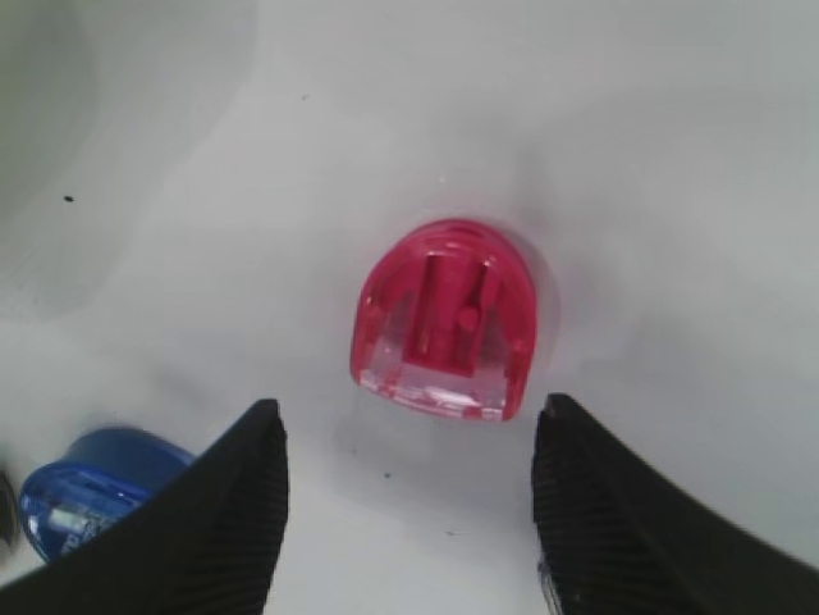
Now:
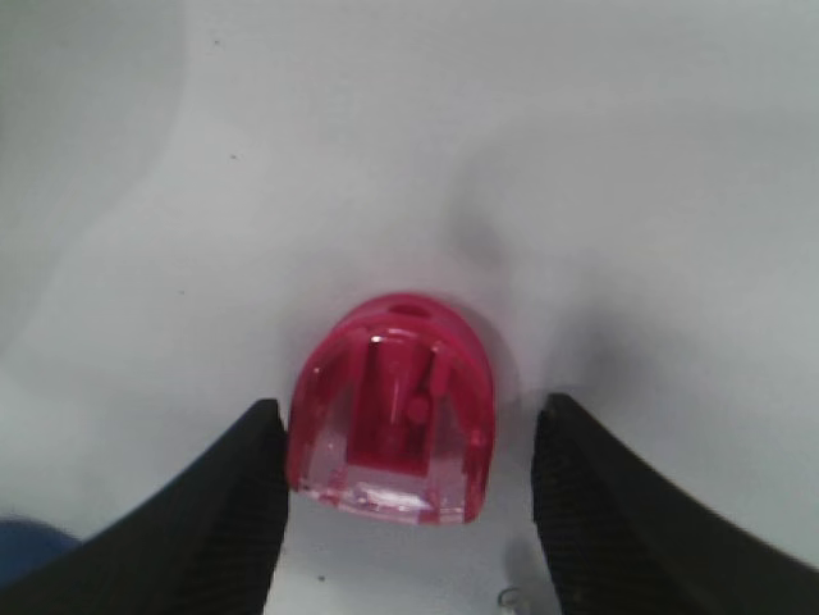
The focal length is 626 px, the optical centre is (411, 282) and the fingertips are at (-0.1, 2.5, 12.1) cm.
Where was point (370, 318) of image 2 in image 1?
[430, 234]
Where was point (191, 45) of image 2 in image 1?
out of view
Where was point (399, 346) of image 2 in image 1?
[455, 260]
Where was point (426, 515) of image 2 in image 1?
[470, 410]
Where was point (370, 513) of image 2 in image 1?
[421, 406]
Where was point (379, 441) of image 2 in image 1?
[432, 344]
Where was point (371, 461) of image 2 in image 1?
[424, 361]
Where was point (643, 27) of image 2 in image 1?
out of view
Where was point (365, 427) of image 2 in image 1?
[420, 331]
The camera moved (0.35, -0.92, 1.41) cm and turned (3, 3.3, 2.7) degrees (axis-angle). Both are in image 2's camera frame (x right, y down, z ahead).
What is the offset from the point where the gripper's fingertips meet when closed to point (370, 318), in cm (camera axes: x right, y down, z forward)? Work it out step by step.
In image 1: (430, 234)
Lens distortion: small
With the camera's turn undone = (430, 234) rotated by (-3, -3.3, -2.7) degrees = (392, 267)
Parallax in y = 267 − 318 = -51 px
Pixels from centre = 267 − 282 = -15 px
Depth = (focal length × move down − pixels from centre × move ahead) / parallax = (626 × (-0.92) − (-15) × 1.41) / (-51) = (-575.92 − (-21.15)) / (-51) = -554.77 / (-51) = 10.9 cm
Right of the camera = (x − centre x) × depth / focal length = (370 − 411) × 10.9 / 626 = -0.7 cm
Down from the camera = (y − centre y) × depth / focal length = (318 − 282) × 10.9 / 626 = 0.6 cm
From the fingertips = (right, down, depth) − fingertips = (-0.7, 0.6, 10.9) − (-0.1, 2.5, 12.1) = (-0.6, -1.9, -1.2) cm
Between the fingers? no
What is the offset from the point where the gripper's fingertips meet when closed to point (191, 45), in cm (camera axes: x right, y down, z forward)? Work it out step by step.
In image 1: out of view, so can't triangulate
Depth by eye ≈ 11.9 cm
Right of the camera = (x − centre x) × depth / focal length = (191 − 411) × 11.9 / 626 = -4.2 cm
Down from the camera = (y − centre y) × depth / focal length = (45 − 282) × 11.9 / 626 = -4.5 cm
From the fingertips = (right, down, depth) − fingertips = (-4.2, -4.5, 11.9) − (-0.1, 2.5, 12.1) = (-4.1, -7.0, -0.2) cm
Between the fingers? no
